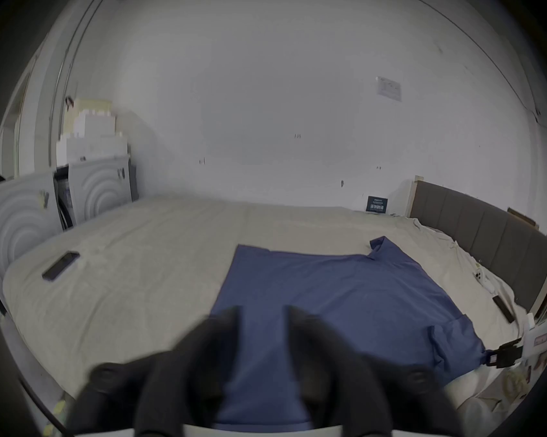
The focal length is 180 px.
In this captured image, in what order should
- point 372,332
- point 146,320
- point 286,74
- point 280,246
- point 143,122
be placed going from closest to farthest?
point 146,320 < point 372,332 < point 280,246 < point 286,74 < point 143,122

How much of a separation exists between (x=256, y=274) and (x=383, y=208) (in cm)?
121.2

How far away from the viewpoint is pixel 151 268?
40.5cm

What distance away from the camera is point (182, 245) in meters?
0.54

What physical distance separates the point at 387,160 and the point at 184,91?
154.9 cm

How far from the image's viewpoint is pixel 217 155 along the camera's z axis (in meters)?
1.17

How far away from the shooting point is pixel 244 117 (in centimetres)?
109.2

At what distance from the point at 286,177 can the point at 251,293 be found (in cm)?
94.9

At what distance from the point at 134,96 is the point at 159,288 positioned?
1.62m

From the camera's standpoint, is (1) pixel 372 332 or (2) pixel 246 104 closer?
(1) pixel 372 332

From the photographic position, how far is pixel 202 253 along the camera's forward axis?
51.4cm

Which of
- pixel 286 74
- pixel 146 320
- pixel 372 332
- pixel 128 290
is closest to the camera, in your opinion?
pixel 146 320

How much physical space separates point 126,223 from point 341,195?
1.29 meters

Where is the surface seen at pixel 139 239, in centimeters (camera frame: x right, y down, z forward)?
(-47.7, 7.2, 53.2)

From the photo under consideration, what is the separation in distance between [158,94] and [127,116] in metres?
0.36

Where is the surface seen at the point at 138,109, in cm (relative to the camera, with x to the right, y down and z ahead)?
(-107.7, -90.8, 104.4)

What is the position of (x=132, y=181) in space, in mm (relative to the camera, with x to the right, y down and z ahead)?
(-1157, -325, 1206)

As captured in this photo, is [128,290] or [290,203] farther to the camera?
[290,203]

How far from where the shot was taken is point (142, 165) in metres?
1.19

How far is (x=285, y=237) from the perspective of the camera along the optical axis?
0.68 metres

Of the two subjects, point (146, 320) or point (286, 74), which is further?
point (286, 74)

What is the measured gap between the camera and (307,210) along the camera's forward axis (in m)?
1.07

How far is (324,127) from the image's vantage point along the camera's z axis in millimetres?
1098
